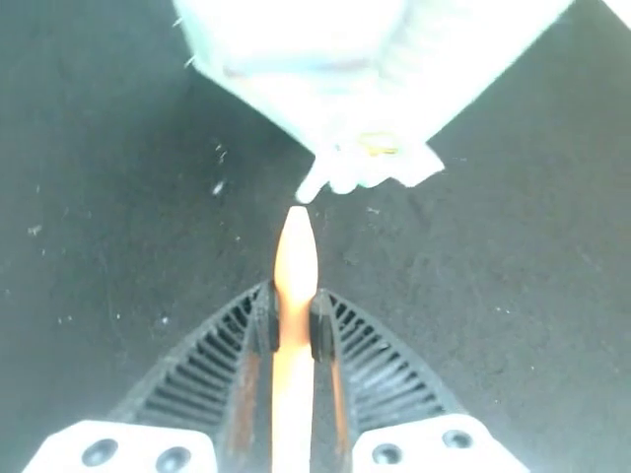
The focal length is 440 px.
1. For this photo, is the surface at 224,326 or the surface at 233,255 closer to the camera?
the surface at 224,326
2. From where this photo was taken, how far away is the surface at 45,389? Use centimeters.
20.6cm
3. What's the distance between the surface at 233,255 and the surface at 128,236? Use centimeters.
5.3cm
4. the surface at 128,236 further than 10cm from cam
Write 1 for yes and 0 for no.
1
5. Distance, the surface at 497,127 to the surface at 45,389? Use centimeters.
29.8cm
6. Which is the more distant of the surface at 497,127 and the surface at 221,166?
the surface at 497,127
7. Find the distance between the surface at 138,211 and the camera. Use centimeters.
23.2cm
